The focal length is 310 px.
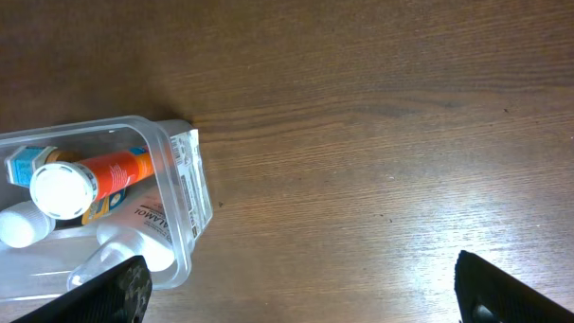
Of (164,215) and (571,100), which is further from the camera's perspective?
(571,100)

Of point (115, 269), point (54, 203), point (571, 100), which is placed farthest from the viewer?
point (571, 100)

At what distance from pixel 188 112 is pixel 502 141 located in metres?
0.304

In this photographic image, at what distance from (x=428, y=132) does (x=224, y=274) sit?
262 mm

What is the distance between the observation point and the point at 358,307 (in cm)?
33.9

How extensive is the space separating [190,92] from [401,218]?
0.245 m

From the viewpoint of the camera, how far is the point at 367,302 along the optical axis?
33.7 cm

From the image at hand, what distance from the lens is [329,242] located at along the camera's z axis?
1.063 ft

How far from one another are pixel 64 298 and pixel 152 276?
0.623ft

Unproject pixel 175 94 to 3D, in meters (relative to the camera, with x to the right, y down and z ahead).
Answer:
(-0.110, -0.066, 0.304)

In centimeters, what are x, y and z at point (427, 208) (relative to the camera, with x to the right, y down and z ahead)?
(14.1, 4.8, 30.7)

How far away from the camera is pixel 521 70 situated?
27.1 cm

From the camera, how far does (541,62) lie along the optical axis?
0.268 meters

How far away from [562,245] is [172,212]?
14.62 inches

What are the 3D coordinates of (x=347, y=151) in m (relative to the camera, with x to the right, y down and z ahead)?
(0.059, -0.010, 0.301)

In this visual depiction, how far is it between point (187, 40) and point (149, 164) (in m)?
0.124

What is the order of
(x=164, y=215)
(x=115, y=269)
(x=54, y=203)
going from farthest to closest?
(x=164, y=215) > (x=54, y=203) > (x=115, y=269)

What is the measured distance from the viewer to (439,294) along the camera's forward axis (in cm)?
32.7

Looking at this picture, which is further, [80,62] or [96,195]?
[80,62]

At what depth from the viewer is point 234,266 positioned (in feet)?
1.119

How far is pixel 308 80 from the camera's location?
0.949 ft

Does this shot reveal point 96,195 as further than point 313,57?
No

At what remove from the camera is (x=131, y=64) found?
301 mm
